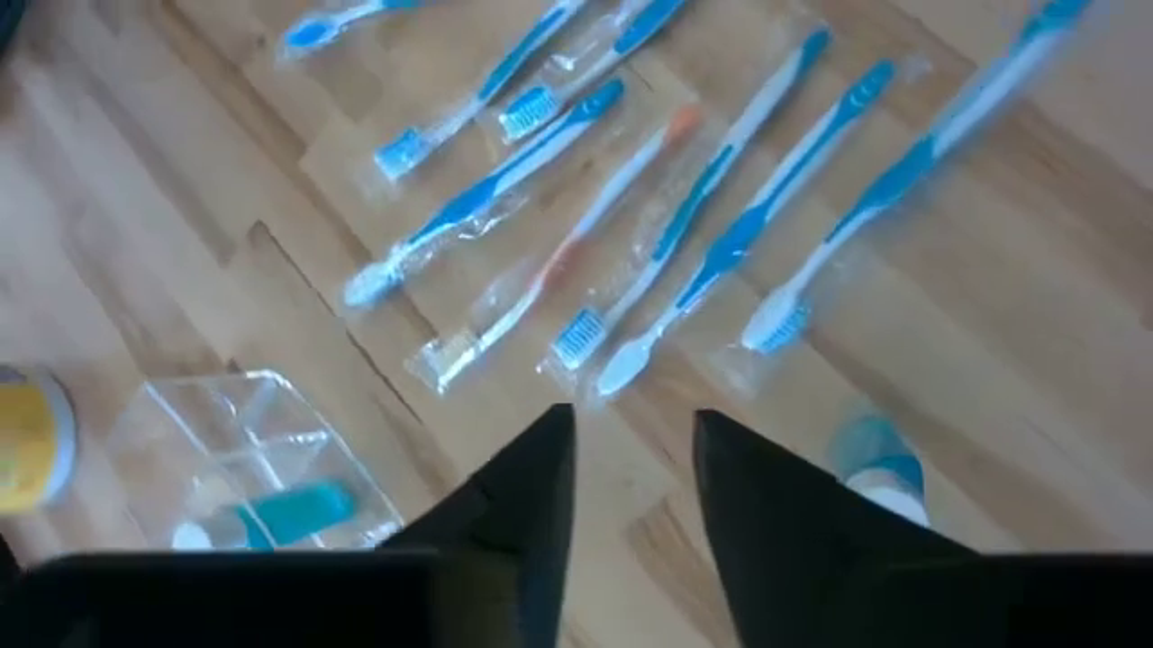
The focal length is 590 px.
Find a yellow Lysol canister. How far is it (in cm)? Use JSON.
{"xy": [38, 420], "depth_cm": 40.2}
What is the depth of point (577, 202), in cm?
28.9
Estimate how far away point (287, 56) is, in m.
0.351
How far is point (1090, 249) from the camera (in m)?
0.220
